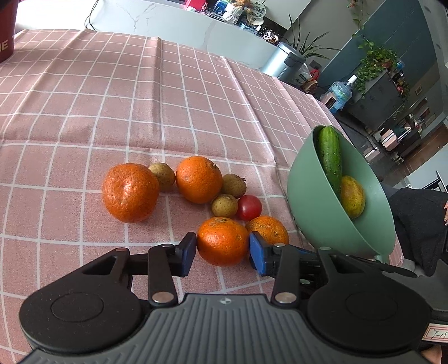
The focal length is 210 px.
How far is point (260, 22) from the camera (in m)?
1.381
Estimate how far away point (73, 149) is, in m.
0.161
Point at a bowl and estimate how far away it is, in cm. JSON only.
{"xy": [319, 214], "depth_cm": 19.5}
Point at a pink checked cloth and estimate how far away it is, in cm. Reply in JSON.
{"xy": [87, 102], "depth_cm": 19.5}
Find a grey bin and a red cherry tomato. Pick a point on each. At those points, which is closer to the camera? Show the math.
Grey bin: pixel (285, 62), depth ≈ 132.1 cm
Red cherry tomato: pixel (249, 205), depth ≈ 20.2 cm
Depths: 20.2 < 132.1
Answer: red cherry tomato
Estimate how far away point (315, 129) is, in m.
0.243
